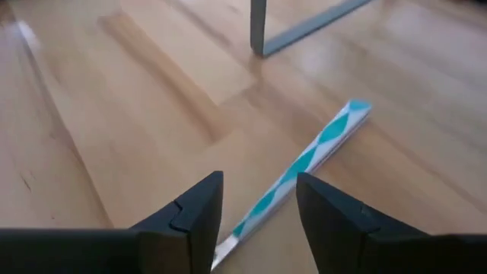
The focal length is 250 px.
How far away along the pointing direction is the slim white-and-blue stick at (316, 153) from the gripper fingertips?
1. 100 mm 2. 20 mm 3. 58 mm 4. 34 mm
4
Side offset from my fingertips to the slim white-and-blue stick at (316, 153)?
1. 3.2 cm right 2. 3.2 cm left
1
